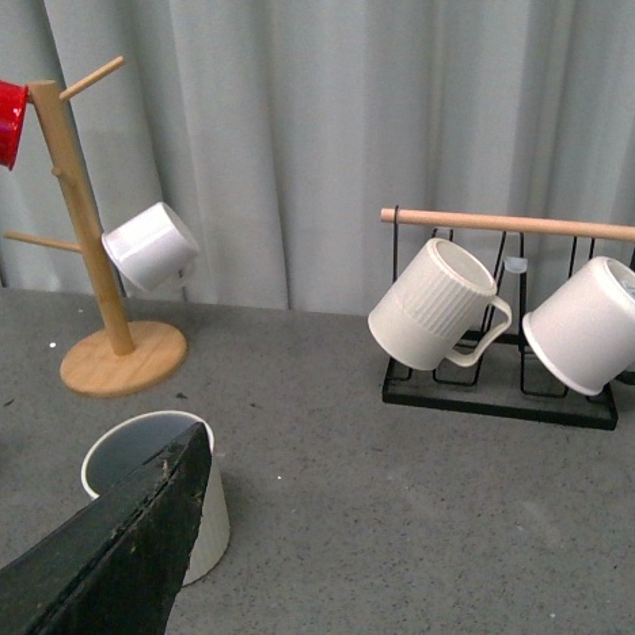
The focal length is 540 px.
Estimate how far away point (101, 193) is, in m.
0.62
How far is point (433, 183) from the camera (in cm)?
61.9
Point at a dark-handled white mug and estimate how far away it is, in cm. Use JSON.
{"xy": [596, 327], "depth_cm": 43.1}
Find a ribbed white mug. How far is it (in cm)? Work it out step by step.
Location: (433, 308)
Endpoints: (403, 364), (482, 265)
Size in pixels = √((482 - 403)² + (364 - 265)²) = 127 px
True size ≈ 11.4 cm
Distance = focal length × true size / size in pixels = 540 × 11.4 / 127 = 48.5 cm
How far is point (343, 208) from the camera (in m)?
0.62
